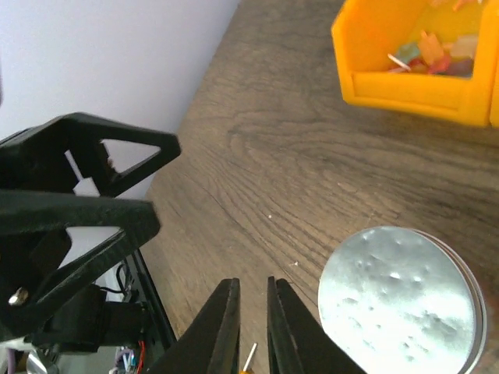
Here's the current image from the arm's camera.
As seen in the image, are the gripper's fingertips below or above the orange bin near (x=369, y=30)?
below

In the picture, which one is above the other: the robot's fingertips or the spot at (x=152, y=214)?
the spot at (x=152, y=214)

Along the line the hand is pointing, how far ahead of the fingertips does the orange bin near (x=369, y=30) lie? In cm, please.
21.8 cm

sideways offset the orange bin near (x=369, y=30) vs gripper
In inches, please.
3.9 in to the right

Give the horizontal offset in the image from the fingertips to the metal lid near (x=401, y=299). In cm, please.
7.6 cm to the right

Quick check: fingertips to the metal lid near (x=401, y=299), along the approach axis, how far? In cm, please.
4.5 cm

